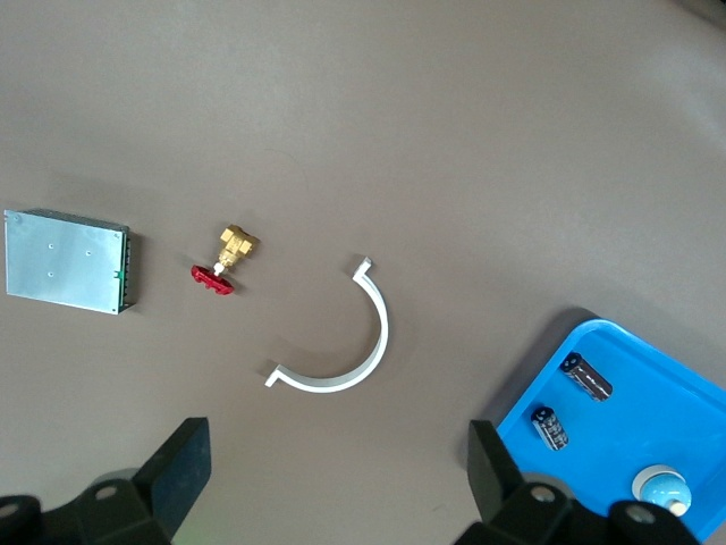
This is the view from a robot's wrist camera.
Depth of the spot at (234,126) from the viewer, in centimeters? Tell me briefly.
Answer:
The distance between the lens and the spot at (234,126) is 48.6 cm.
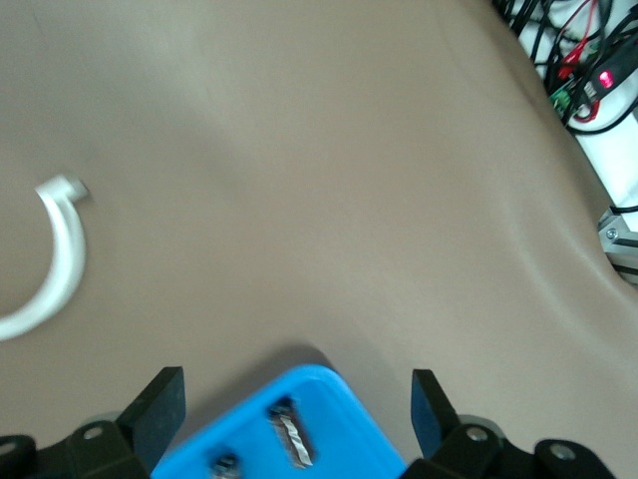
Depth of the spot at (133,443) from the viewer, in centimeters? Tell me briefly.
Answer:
The distance between the lens and the spot at (133,443) is 11.2 cm.
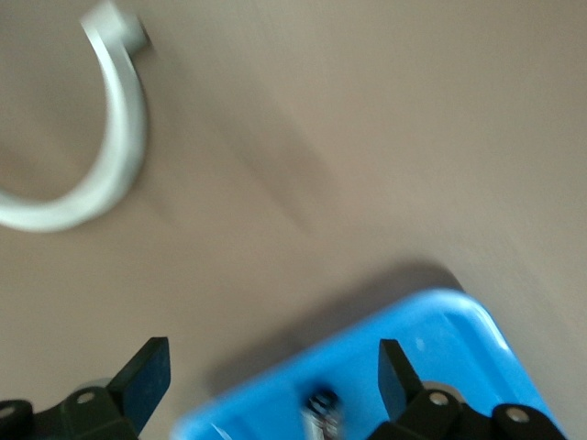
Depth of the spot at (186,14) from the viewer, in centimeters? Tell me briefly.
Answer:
The distance between the lens and the spot at (186,14) is 22.8 cm.
